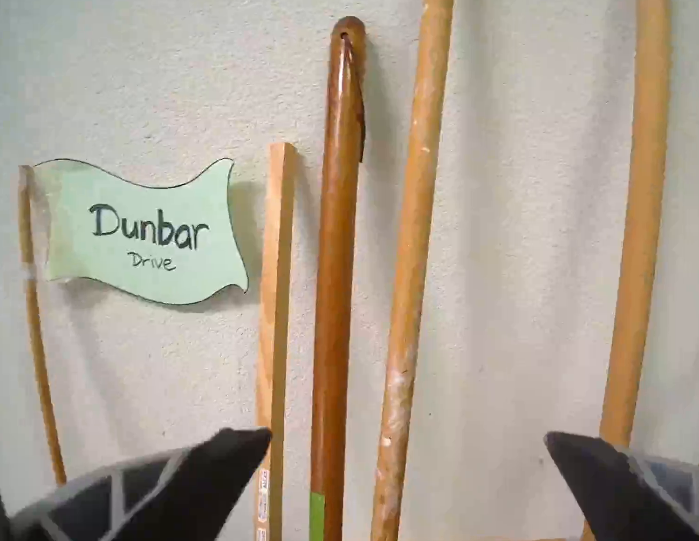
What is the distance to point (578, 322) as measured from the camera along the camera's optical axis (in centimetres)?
50.2

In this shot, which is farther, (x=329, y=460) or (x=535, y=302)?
(x=535, y=302)

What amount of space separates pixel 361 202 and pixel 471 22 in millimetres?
198

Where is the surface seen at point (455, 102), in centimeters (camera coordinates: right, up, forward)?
(10.0, 16.4, 43.6)

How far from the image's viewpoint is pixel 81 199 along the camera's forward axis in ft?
1.588

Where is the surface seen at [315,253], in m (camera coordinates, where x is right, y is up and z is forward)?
(-0.037, 0.019, 0.492)

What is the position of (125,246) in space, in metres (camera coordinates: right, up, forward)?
(-0.240, 0.027, 0.495)

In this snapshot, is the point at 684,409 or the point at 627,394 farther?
the point at 684,409

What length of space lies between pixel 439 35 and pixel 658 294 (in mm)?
388

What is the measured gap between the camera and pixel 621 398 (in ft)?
1.259

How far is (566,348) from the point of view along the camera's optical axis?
0.514m

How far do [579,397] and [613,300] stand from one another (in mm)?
139

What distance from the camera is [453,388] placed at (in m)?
0.539

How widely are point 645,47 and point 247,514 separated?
73.6 cm

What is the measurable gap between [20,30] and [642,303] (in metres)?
0.663

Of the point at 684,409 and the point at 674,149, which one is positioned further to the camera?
the point at 684,409

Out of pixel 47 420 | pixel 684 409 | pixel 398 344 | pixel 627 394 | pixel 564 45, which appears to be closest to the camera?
pixel 398 344

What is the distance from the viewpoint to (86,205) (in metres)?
0.485

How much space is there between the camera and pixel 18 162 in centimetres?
47.6

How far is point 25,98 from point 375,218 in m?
0.384

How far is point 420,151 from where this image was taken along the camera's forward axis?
346 mm

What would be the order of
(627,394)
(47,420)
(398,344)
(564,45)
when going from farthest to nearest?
(47,420) → (564,45) → (627,394) → (398,344)

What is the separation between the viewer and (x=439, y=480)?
58.9cm
